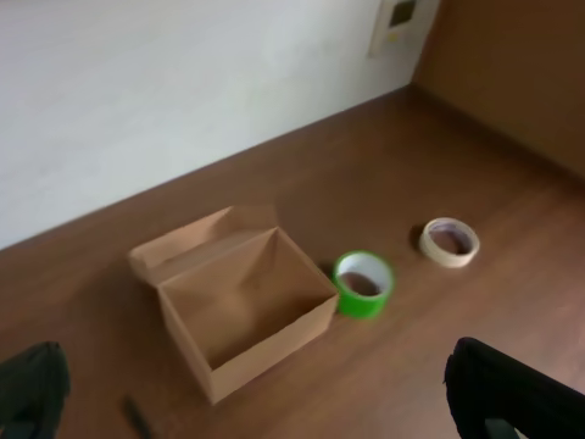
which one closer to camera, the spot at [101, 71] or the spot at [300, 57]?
the spot at [101, 71]
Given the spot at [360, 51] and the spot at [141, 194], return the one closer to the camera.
the spot at [141, 194]
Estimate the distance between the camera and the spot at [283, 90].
around 32.2 inches
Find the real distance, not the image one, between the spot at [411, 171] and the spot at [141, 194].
around 21.8 inches
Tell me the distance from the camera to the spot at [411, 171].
around 33.9 inches
